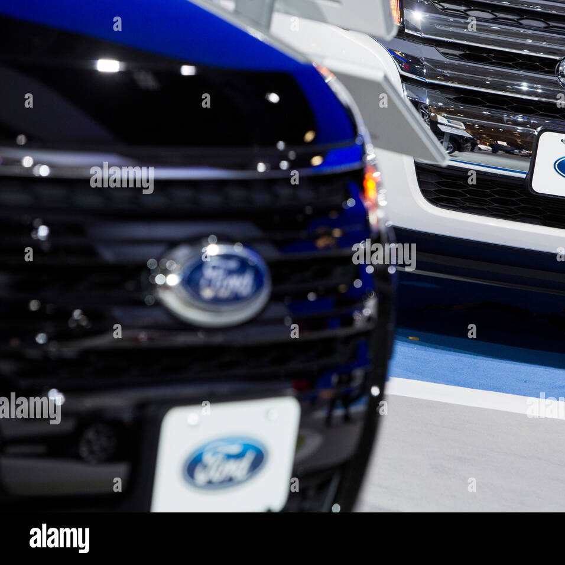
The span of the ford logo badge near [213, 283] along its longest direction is 0.22 m.
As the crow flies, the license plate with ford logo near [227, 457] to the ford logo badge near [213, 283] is 0.36 m.
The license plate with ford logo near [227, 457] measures 0.29 m across.
